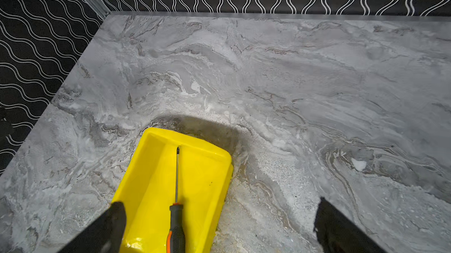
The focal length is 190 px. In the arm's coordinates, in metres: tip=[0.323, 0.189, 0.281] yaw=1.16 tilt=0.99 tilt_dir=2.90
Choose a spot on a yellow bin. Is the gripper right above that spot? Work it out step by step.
Yellow bin: at (144, 191)
Going straight down, the gripper lands at: (261, 214)
Gap right in the picture ≈ -0.226 m
Gap up in the picture ≈ 0.039 m
Picture right, in the arm's axes = (cos(yaw), sin(yaw)) = (cos(1.16), sin(1.16)) = (0.399, 0.917)
Picture up, in the arm's axes = (-sin(yaw), cos(yaw)) = (-0.917, 0.399)
Move = gap right × picture right + gap up × picture up = -0.226 × (0.399, 0.917) + 0.039 × (-0.917, 0.399) = (-0.126, -0.192) m
Target = tip + move = (0.323, 0.189) + (-0.126, -0.192) = (0.197, -0.003) m
Length of the move = √((-0.126)² + (-0.192)²) = 0.230 m
Lined up (within 0.02 m)? 0.230 ≥ 0.02, so no
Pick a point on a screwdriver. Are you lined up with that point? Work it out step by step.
Screwdriver: at (177, 238)
Going straight down, the gripper lands at: (261, 214)
Gap right in the picture ≈ -0.138 m
Gap up in the picture ≈ -0.032 m
Picture right, in the arm's axes = (cos(yaw), sin(yaw)) = (cos(1.16), sin(1.16)) = (0.399, 0.917)
Picture up, in the arm's axes = (-sin(yaw), cos(yaw)) = (-0.917, 0.399)
Move = gap right × picture right + gap up × picture up = -0.138 × (0.399, 0.917) + (-0.032) × (-0.917, 0.399) = (-0.026, -0.139) m
Target = tip + move = (0.323, 0.189) + (-0.026, -0.139) = (0.297, 0.050) m
Length of the move = √((-0.026)² + (-0.139)²) = 0.141 m
Lined up (within 0.02 m)? 0.141 ≥ 0.02, so no
